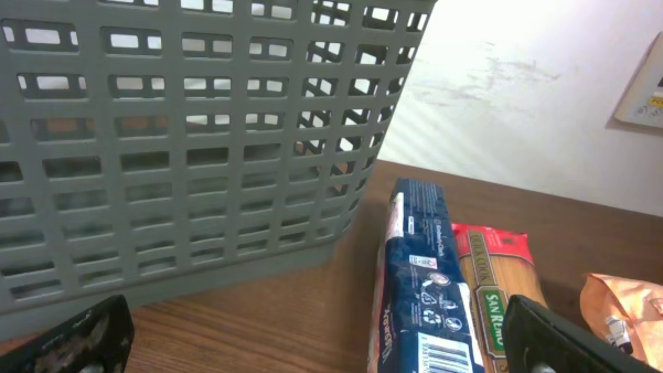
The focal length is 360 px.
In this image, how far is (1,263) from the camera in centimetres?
20.3

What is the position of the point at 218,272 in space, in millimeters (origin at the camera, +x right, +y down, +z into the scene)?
(-96, 73, 303)

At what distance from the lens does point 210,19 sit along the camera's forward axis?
6.65 inches

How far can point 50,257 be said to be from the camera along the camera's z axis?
8.48 inches

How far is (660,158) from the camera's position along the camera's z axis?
56.3 cm

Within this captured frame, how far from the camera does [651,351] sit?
26.4 centimetres

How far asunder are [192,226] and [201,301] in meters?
0.08

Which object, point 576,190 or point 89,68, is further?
point 576,190

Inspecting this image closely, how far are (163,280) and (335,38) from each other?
22.3cm

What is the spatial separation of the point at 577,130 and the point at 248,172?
547 millimetres

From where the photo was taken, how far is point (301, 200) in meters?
0.29

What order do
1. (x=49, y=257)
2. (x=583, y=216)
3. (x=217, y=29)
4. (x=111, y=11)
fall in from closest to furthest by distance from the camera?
(x=111, y=11) → (x=217, y=29) → (x=49, y=257) → (x=583, y=216)

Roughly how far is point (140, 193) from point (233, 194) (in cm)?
5.9

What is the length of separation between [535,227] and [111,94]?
52.5 cm

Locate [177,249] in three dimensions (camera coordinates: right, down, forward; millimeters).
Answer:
(-115, 47, 263)

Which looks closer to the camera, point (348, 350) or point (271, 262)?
point (348, 350)

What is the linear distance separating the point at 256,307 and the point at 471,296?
0.19 m

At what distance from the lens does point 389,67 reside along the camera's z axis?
24.4cm

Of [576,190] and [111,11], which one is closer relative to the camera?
[111,11]

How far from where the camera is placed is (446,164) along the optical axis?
619mm

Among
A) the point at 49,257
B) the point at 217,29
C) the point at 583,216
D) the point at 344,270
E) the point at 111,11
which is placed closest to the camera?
the point at 111,11

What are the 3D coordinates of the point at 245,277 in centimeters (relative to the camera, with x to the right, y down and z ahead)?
(-7.8, 8.3, 32.3)

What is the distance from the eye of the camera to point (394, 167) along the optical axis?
609 millimetres
